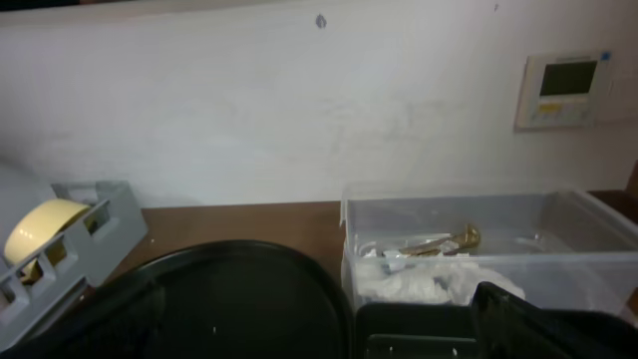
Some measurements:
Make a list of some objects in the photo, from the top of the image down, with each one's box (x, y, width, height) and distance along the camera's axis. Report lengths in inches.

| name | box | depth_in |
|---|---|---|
| white wall thermostat | [515, 51, 97, 78] | 21.3 |
| gray plastic basket | [0, 181, 148, 170] | 18.9 |
| clear plastic bin | [342, 189, 296, 134] | 18.2 |
| yellow tape roll | [4, 198, 86, 80] | 16.8 |
| brass metal object | [399, 224, 81, 32] | 17.9 |
| black round tray | [2, 240, 351, 119] | 16.9 |
| white crumpled plastic bag | [355, 260, 170, 45] | 15.2 |

